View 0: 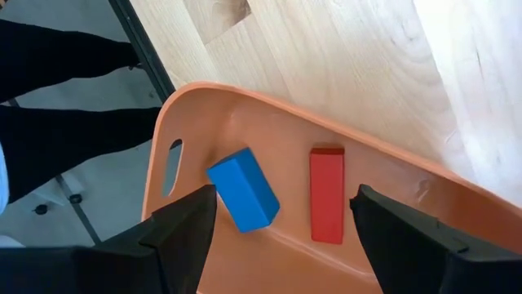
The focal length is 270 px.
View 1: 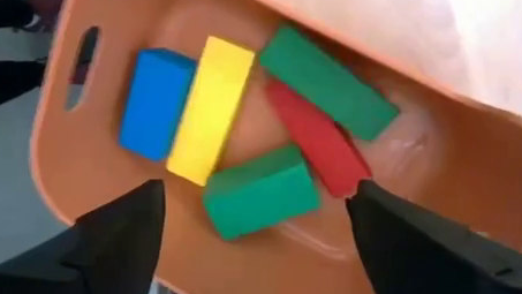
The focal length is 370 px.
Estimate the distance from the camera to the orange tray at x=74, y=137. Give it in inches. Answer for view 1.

I'd say 7.8in.

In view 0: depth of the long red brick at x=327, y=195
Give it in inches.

The long red brick at x=327, y=195 sits about 7.9in away.

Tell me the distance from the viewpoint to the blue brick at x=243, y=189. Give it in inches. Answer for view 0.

It's about 8.0in away.

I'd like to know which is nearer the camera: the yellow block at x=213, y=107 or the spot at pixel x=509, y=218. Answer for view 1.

I'd say the spot at pixel x=509, y=218.

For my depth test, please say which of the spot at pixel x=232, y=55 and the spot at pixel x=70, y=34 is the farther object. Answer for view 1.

It would be the spot at pixel x=232, y=55.

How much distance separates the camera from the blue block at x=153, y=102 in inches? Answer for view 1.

Roughly 8.2in.

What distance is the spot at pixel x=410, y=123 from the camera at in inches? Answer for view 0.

It's roughly 7.2in from the lens.

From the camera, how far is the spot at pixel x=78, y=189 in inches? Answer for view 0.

Its depth is about 70.2in.

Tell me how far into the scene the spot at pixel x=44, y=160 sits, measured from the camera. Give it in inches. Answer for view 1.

Depth: 7.2in.

